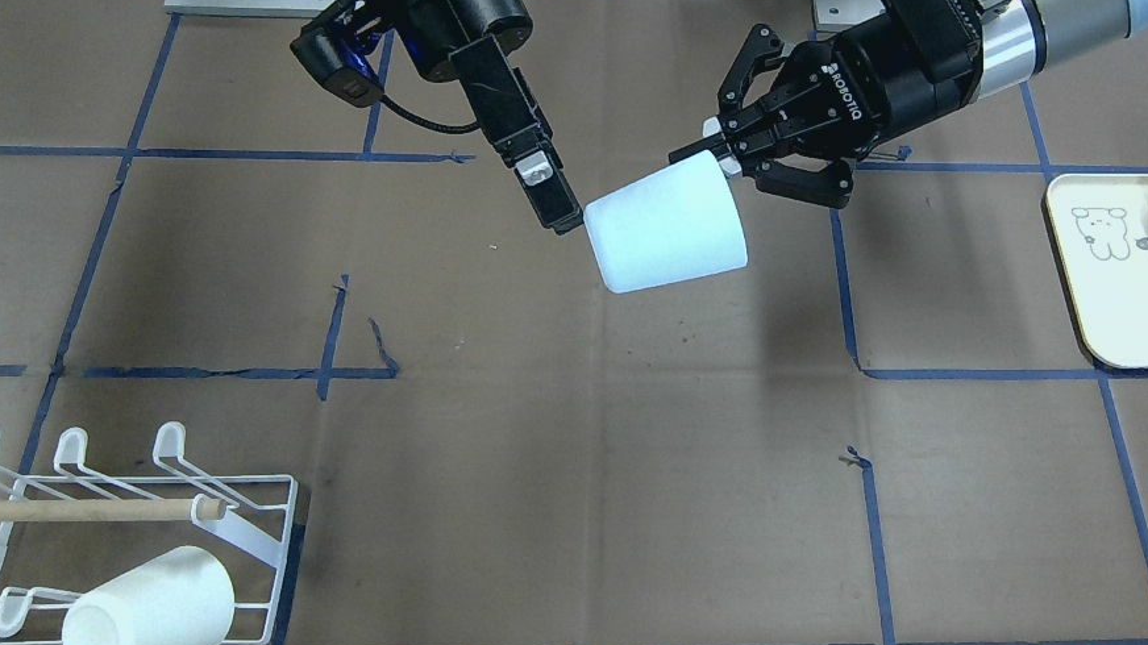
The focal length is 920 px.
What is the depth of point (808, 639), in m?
0.747
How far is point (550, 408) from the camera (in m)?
0.833
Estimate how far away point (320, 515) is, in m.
0.774
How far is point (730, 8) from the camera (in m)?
1.092
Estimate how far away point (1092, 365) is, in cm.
87.4
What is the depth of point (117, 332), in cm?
85.5
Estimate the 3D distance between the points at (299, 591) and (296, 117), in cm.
48.9
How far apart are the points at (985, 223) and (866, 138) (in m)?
0.449
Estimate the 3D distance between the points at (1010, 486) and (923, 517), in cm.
8.9
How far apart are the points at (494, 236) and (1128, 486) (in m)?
0.639
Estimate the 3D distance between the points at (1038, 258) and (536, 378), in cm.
52.0
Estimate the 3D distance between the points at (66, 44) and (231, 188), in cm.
28.5
